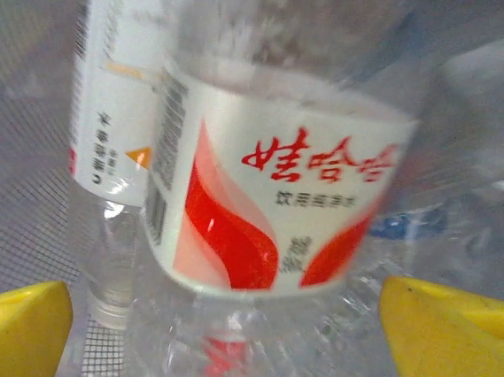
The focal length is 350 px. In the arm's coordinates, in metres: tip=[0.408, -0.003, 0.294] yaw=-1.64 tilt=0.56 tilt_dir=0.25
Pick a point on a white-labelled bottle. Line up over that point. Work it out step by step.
White-labelled bottle: at (110, 85)
Where the gripper would land: (225, 295)
Gap right in the picture: about -0.042 m
Gap up in the picture: about 0.065 m
Picture right, in the arm's axes = (cos(yaw), sin(yaw)) = (cos(-1.64), sin(-1.64)) = (-0.069, -0.998)
Picture up, in the arm's axes = (-sin(yaw), cos(yaw)) = (0.998, -0.069)
Move = gap right * picture right + gap up * picture up = -0.042 * (-0.069, -0.998) + 0.065 * (0.998, -0.069) = (0.068, 0.037) m
Goal = tip + move = (0.408, -0.003) + (0.068, 0.037) = (0.476, 0.034) m
Distance to move = sqrt(0.068^2 + 0.037^2) = 0.077 m
Lined up before moving (within 0.02 m)? 0.077 >= 0.02, so no
